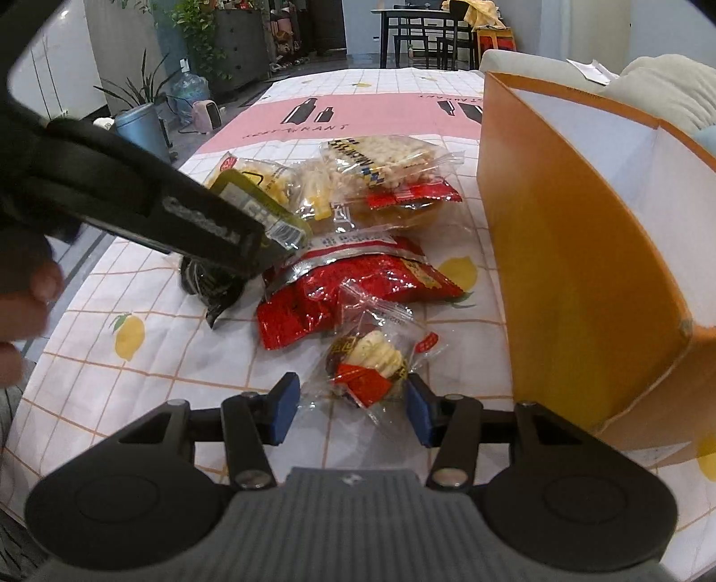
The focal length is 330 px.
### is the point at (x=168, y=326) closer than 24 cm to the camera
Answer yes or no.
Yes

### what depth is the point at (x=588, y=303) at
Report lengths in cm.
The point at (x=588, y=303) sits about 8.4 cm away.

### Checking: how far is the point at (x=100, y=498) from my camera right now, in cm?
4.0 cm, roughly.

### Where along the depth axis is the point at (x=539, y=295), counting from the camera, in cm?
That's 12.7 cm.

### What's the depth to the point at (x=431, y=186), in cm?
Around 19.4 cm.

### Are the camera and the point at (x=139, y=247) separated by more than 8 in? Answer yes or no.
Yes

